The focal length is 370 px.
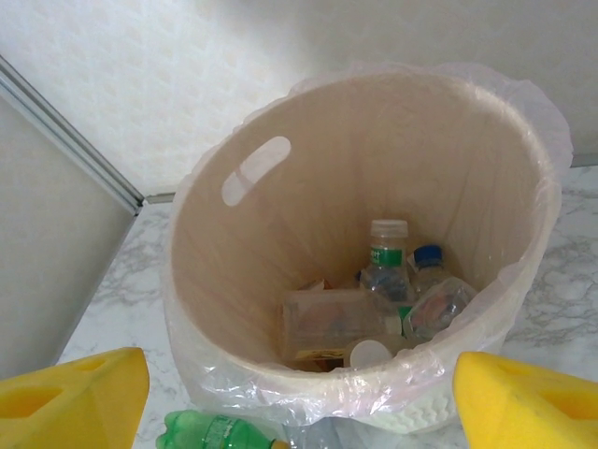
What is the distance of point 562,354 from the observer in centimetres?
39.9

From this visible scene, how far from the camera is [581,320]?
0.413 metres

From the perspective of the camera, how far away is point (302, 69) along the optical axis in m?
0.532

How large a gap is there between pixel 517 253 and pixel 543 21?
1.234 ft

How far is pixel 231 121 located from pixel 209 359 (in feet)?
1.692

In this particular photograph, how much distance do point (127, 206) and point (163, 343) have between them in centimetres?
44.3

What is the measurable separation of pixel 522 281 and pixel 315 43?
16.97 inches

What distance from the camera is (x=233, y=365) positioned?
0.199m

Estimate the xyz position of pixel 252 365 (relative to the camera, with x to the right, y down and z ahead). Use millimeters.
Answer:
(-25, 73, 196)

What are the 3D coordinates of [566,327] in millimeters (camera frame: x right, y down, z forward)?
(304, 114, 413)

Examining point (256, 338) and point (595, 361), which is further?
point (595, 361)

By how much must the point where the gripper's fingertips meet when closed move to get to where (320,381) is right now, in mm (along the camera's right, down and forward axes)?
(10, 39, 87)

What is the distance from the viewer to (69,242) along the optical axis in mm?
780

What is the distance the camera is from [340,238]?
1.545ft

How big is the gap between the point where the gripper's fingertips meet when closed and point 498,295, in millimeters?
123

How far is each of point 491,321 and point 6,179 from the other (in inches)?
32.30

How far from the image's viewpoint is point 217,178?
33.4cm

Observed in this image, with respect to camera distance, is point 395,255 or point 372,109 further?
point 395,255

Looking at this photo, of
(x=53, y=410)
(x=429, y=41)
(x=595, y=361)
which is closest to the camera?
(x=53, y=410)

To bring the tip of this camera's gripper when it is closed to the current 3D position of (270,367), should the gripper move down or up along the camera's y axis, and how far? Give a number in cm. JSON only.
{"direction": "down", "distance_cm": 3.9}

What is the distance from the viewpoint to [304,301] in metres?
0.348

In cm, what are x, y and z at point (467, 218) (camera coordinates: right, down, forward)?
(16.9, -0.9, 36.7)

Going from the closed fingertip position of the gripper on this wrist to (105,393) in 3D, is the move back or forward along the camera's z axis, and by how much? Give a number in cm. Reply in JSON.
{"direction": "back", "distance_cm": 1.8}

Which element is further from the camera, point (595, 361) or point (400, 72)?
point (595, 361)

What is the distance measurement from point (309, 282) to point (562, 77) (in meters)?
0.415

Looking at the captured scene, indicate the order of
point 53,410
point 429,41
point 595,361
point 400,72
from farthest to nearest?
point 429,41, point 595,361, point 400,72, point 53,410

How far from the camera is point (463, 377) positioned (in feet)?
0.290
